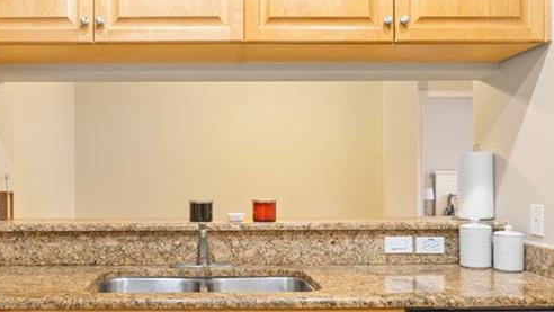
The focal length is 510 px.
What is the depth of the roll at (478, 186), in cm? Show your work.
Edge pixels: (476, 150), (476, 222)
Actual size: about 30.5 cm
Apparent size = 222 - 150 = 72 px
Distance from the camera = focal length * actual size / apparent size = 510 * 30.5 / 72 = 216.0 cm
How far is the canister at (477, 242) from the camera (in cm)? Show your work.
Edge pixels: (475, 222), (475, 269)
Actual size: about 18.9 cm
Apparent size = 269 - 222 = 47 px
Distance from the camera = focal length * actual size / apparent size = 510 * 18.9 / 47 = 205.1 cm
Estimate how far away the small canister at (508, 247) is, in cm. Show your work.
Edge pixels: (508, 226), (508, 272)
Actual size: about 17.8 cm
Apparent size = 272 - 226 = 46 px
Distance from the camera = focal length * actual size / apparent size = 510 * 17.8 / 46 = 197.3 cm
